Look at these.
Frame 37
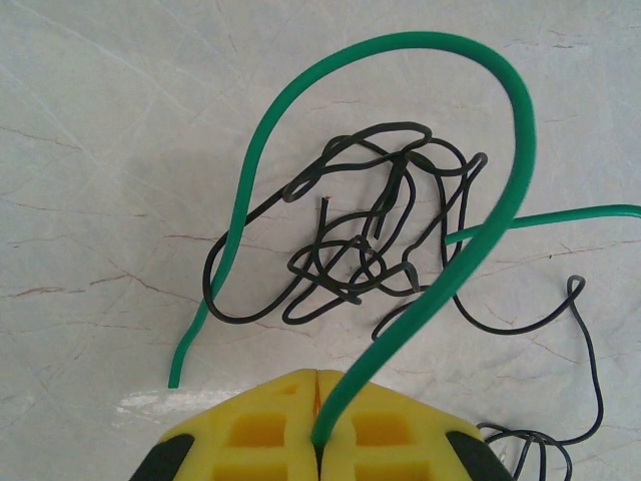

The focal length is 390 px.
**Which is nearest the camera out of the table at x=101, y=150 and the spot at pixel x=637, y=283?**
That's the table at x=101, y=150.

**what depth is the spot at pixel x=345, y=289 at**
The depth is 13 cm.

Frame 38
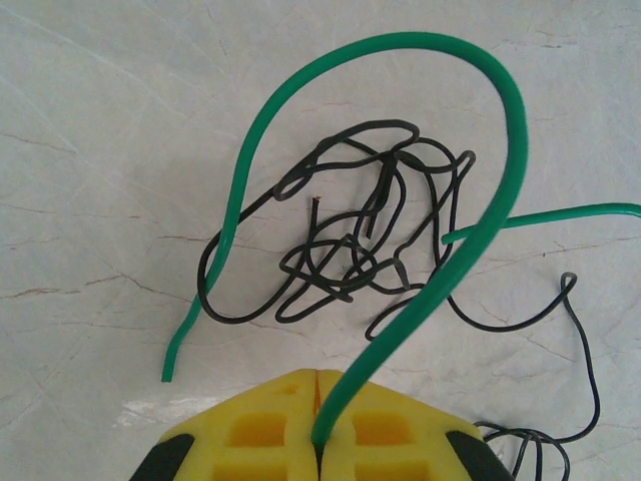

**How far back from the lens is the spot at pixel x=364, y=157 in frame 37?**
The depth is 13 cm.

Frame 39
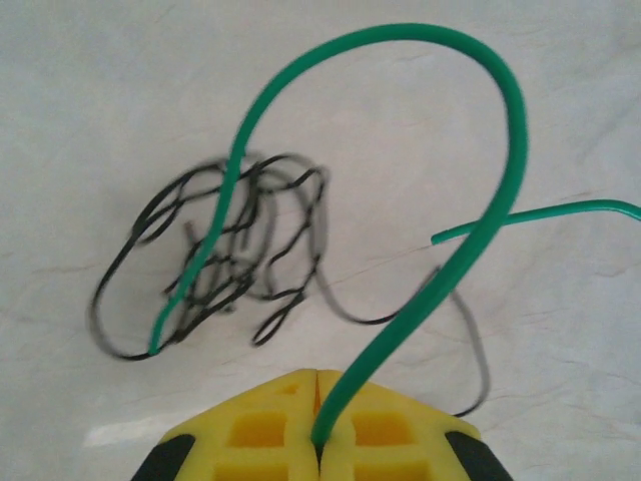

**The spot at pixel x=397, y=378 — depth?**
The spot at pixel x=397, y=378 sits about 17 cm away.

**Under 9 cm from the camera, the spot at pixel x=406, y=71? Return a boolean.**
False

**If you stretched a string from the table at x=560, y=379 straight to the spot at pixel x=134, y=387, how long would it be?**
About 21 cm, straight-line.

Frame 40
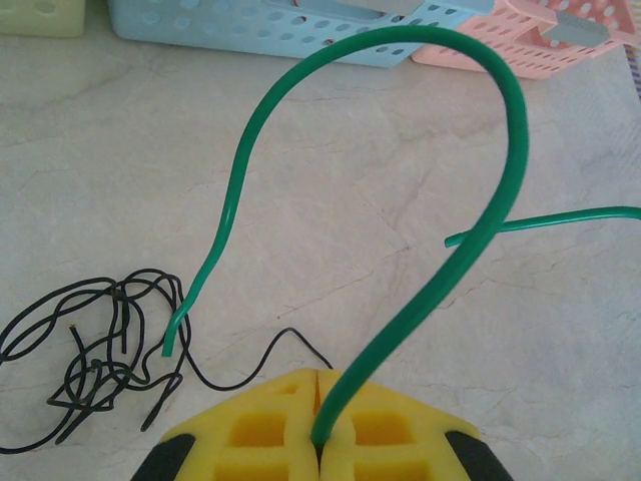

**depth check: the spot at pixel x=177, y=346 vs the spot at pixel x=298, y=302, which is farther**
The farther one is the spot at pixel x=298, y=302.

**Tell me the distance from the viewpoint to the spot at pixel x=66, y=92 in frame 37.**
10 cm or so.

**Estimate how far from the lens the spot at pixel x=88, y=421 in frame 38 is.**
Looks like 11 cm.

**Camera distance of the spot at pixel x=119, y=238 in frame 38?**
I'd say 11 cm.

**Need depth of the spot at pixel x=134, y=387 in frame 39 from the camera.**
Maybe 13 cm.

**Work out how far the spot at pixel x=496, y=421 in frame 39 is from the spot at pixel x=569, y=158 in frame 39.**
Close to 14 cm.

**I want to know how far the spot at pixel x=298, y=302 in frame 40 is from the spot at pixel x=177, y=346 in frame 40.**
Best guess: 7 cm.

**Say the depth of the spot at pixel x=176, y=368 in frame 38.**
Close to 12 cm.

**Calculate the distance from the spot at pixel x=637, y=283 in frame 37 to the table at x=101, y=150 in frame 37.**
Close to 22 cm.

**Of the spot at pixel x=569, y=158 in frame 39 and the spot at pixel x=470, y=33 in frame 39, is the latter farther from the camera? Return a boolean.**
False

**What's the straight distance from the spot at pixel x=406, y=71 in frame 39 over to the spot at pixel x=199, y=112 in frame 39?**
That's roughly 9 cm.

